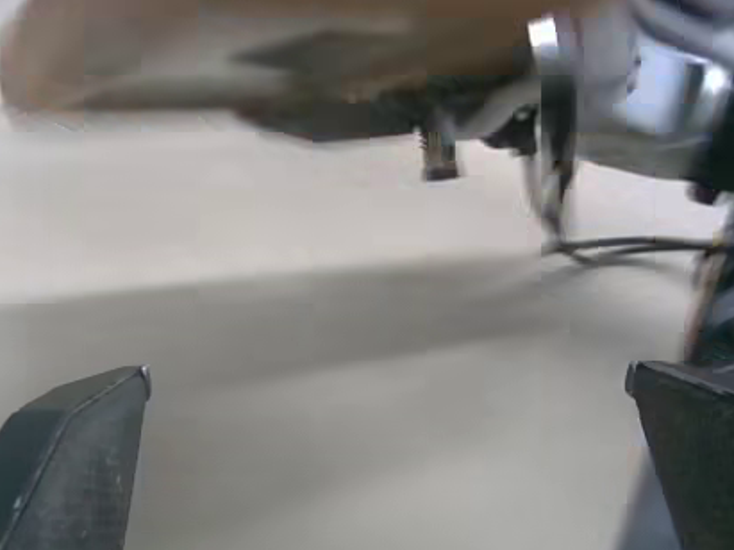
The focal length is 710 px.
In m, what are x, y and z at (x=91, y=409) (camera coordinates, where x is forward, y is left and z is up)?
(0.077, 0.031, -0.015)

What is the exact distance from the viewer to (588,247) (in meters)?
0.463

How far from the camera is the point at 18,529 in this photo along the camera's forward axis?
5.7cm

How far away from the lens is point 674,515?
0.305 ft

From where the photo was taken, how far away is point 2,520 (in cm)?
5.7

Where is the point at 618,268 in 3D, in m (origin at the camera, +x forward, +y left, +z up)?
(0.460, -0.159, 0.003)

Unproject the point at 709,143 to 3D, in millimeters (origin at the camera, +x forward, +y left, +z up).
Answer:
(356, -164, 63)

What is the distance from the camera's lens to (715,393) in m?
0.084

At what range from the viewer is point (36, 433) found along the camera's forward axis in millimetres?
69

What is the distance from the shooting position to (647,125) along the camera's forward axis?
1.103 ft

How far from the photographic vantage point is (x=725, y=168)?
1.192 ft

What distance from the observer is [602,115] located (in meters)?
0.316
